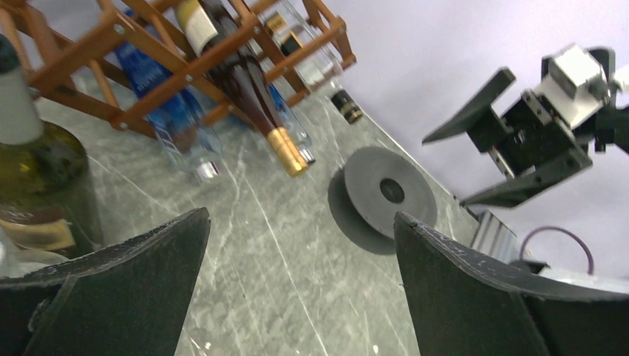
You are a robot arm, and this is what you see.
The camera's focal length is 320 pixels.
If I'm looking through this camera, how far away is the point at (136,81)? No need to be exact. -> 461 millimeters.
Report the depth value at the point at (483,173). No need to be exact. -> 743 millimeters.
how far the point at (136,81) from the point at (483,173)
No need to be exact. -> 723 millimeters.
The point at (455,195) or the point at (205,133): which one is farther away from the camera? -> The point at (455,195).
What distance separates the point at (267,99) from the camera? No need to be exact. -> 435 millimeters.
Find the distance between the point at (166,320) and the camera. No need to be exact. -> 107 millimeters.
